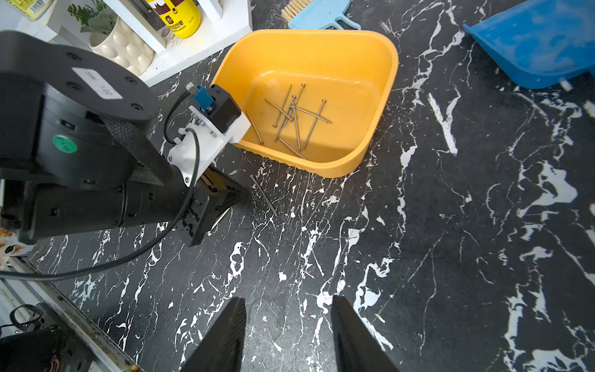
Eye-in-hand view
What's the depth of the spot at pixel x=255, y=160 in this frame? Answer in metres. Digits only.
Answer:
0.329
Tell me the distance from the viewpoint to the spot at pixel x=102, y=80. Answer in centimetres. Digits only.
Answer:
14.1
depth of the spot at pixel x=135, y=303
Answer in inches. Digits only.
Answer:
13.2
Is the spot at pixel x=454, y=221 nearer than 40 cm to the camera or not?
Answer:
Yes.
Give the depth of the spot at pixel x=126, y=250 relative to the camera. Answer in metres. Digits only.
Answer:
0.376
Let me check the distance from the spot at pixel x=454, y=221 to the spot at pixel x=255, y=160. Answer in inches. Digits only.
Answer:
10.3
